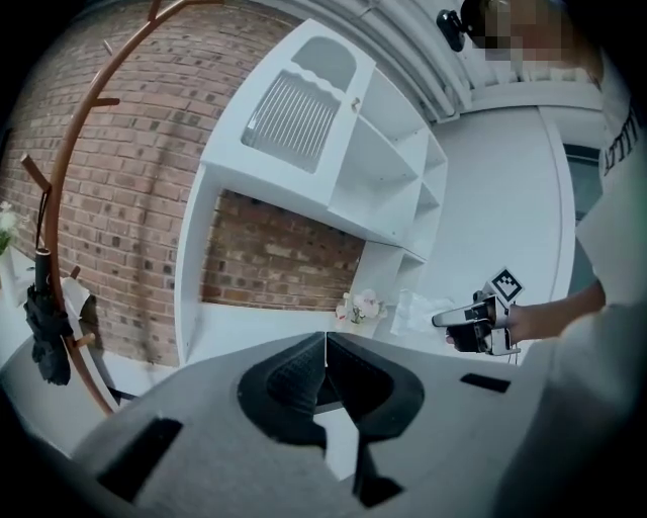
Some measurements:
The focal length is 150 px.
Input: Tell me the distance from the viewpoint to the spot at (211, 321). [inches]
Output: 19.6 in
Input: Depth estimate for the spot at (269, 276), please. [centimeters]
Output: 66.8 cm
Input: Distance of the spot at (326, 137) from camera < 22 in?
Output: Yes
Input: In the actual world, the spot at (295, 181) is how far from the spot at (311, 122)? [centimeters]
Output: 16.4 cm
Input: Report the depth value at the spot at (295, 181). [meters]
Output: 0.311 m
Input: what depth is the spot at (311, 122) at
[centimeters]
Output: 29.8 cm
